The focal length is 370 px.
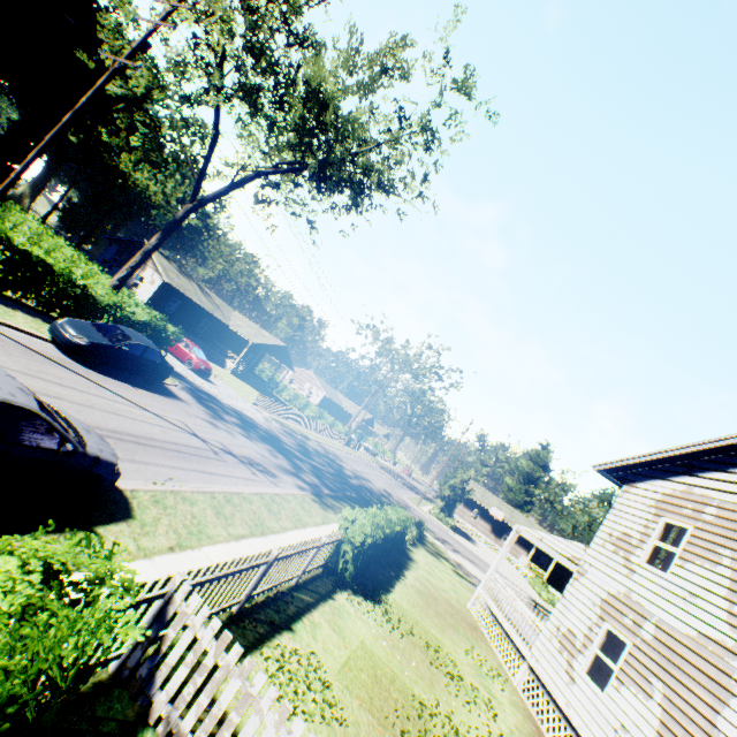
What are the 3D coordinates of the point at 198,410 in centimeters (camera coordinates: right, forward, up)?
(-839, 1820, -208)

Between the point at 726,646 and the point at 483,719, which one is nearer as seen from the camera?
the point at 726,646

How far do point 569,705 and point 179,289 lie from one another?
131ft

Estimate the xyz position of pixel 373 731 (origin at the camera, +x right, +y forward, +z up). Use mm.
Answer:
(88, 6234, -6147)

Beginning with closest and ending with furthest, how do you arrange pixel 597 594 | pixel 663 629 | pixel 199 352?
pixel 663 629 < pixel 597 594 < pixel 199 352

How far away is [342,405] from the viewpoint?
77.6 m

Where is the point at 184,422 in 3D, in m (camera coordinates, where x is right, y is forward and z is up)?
(-7.52, 15.09, -2.19)

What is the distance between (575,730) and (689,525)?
20.3 feet

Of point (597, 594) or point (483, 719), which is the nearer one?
point (483, 719)

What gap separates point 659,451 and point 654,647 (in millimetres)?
5572

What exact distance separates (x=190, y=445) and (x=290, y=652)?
332 inches

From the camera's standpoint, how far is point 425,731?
278 inches

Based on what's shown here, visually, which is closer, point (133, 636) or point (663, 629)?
point (133, 636)

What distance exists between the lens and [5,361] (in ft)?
32.4

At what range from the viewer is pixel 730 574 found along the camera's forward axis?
8.61 metres

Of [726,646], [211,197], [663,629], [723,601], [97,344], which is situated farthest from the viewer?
[211,197]

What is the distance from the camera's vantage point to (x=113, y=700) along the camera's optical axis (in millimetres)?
4137

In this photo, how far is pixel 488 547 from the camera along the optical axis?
5144 centimetres

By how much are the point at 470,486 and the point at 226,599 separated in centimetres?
5512

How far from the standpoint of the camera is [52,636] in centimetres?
255

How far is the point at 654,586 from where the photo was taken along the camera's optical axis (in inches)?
394

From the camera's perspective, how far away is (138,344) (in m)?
15.4

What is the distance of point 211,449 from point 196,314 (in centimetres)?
3171
